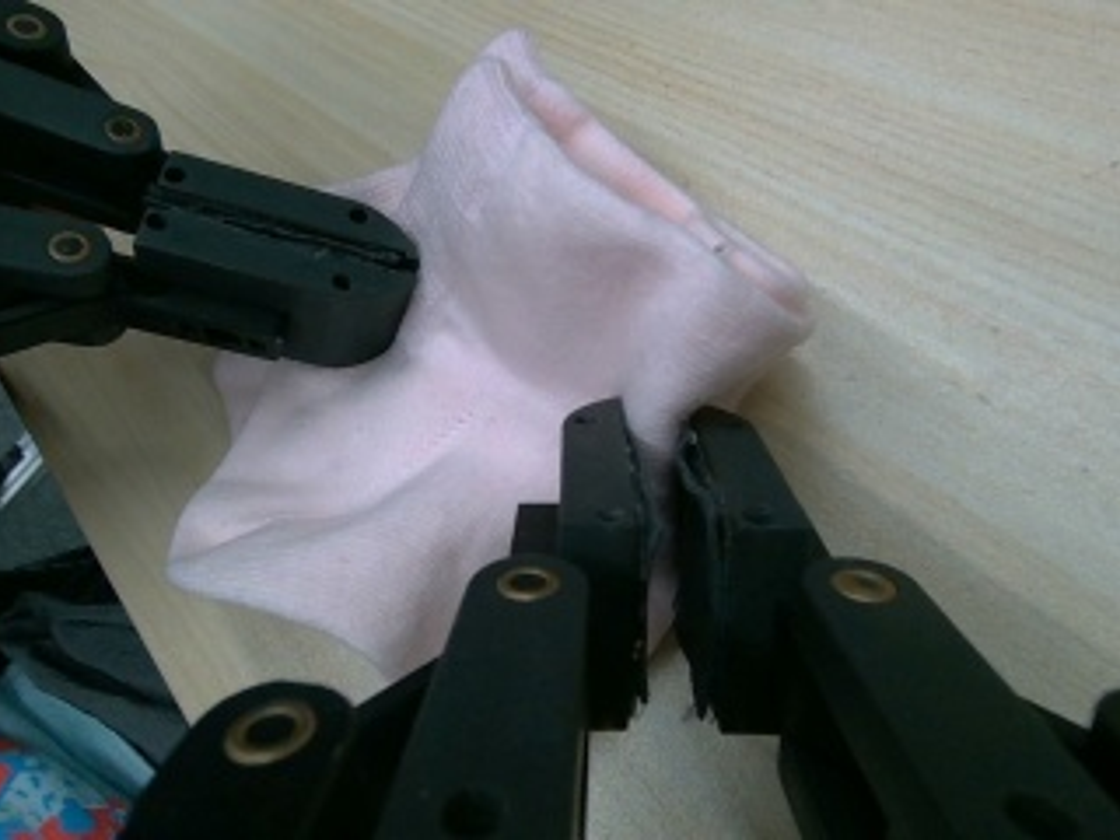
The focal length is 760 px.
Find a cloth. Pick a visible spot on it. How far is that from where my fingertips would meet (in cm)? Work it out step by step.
Where the fingertips would meet: at (647, 463), depth ≈ 11.2 cm
Cloth: at (600, 295), depth ≈ 8.7 cm
Ahead = object depth − fingertip depth = 8.7 − 11.2 = -2.5 cm
Right of the fingertips ≈ -0.7 cm
Down from the fingertips ≈ -2.1 cm
Total distance = √(ahead² + right² + down²) = √((-2.5)² + (-0.7)² + (-2.1)²) = 3.3 cm
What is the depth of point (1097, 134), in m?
0.11
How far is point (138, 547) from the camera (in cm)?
15.5
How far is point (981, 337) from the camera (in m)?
0.11
